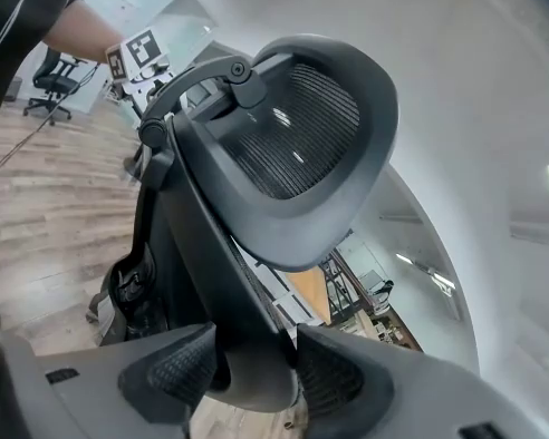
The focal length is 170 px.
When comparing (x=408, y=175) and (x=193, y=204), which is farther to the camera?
(x=408, y=175)

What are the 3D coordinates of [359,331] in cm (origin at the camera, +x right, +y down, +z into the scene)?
(116.7, 143.6, 183.1)

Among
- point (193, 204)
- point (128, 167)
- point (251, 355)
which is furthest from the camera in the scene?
point (128, 167)

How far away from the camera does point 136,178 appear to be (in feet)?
5.548

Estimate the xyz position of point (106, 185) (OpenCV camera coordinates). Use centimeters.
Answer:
(-166.0, -40.5, 123.2)

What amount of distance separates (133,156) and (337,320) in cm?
373.0

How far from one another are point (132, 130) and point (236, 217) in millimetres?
3937

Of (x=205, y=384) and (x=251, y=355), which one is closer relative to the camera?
(x=205, y=384)

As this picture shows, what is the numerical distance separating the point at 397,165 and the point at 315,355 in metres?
2.426

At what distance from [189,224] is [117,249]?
1398 mm

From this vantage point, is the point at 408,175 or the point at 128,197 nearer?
the point at 128,197

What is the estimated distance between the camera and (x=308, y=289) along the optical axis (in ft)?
3.790

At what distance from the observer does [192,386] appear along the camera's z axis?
0.056 m

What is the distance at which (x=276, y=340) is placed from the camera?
8.6cm

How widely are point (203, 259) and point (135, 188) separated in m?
2.143

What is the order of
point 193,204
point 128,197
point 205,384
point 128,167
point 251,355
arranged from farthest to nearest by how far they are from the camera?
point 128,167 → point 128,197 → point 193,204 → point 251,355 → point 205,384

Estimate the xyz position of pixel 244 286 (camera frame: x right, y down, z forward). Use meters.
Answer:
(-0.018, 0.041, 0.097)

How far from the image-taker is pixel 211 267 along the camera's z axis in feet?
0.337

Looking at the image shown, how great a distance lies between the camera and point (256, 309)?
0.092 meters

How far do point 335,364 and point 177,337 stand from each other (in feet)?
0.250

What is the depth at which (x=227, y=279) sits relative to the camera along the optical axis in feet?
0.326

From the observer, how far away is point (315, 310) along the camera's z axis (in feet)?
3.275

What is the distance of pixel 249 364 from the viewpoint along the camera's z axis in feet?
0.279
